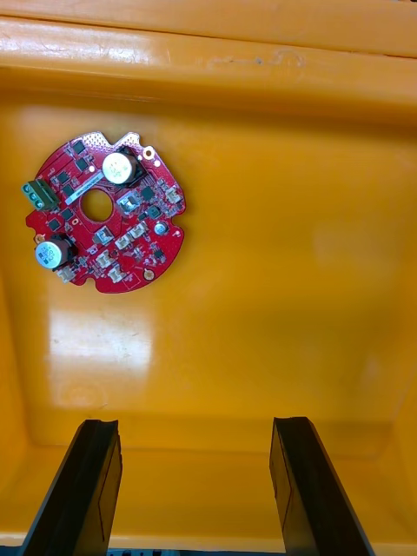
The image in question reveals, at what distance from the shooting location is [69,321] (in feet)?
0.779

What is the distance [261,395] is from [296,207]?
149 mm

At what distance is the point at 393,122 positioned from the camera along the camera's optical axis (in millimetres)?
175

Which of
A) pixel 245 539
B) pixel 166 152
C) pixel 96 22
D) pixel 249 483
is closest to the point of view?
pixel 96 22

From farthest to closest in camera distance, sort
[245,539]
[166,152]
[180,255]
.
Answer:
[245,539]
[180,255]
[166,152]

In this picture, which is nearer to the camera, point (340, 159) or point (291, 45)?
point (291, 45)

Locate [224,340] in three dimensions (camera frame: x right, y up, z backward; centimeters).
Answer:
(1.7, -5.1, -24.4)

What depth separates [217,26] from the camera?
0.115 m

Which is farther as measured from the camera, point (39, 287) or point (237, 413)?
point (237, 413)

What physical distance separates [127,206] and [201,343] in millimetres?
111

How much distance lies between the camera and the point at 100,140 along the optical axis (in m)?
0.187

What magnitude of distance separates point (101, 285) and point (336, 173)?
0.156 meters

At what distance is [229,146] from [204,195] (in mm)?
31

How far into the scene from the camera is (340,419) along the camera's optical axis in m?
0.276

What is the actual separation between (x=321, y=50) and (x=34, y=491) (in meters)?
0.324

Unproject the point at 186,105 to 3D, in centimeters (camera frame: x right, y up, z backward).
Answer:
(-0.7, 8.8, -18.3)

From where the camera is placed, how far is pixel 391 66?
120mm

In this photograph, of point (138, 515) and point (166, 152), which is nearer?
point (166, 152)

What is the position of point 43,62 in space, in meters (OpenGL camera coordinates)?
(-0.055, 0.073, -0.119)

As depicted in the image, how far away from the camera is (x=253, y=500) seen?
0.855 feet

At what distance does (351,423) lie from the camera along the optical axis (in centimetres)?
27.8

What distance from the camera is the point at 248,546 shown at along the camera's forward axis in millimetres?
241
